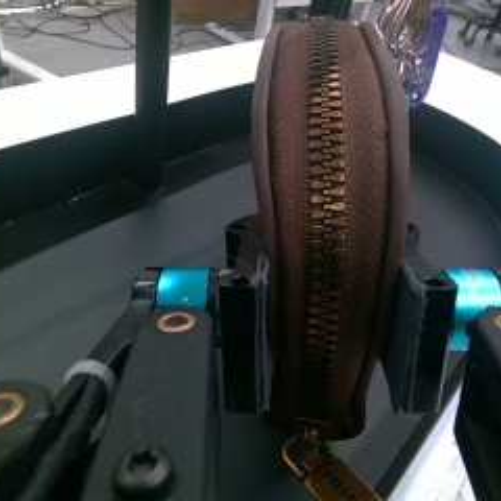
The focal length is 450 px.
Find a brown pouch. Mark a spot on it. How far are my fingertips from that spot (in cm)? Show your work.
Where the fingertips would meet: pixel (318, 280), depth: about 11.4 cm
Brown pouch: pixel (330, 109), depth: about 8.0 cm
Forward = object depth - fingertip depth = 8.0 - 11.4 = -3.4 cm
Right of the fingertips: about -0.1 cm
Down from the fingertips: about -3.2 cm
Distance = sqrt(forward^2 + right^2 + down^2) = sqrt((-3.4)^2 + (-0.1)^2 + (-3.2)^2) = 4.7 cm
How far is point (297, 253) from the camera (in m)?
0.08
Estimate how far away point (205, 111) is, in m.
0.21
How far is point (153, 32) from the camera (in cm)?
15.3
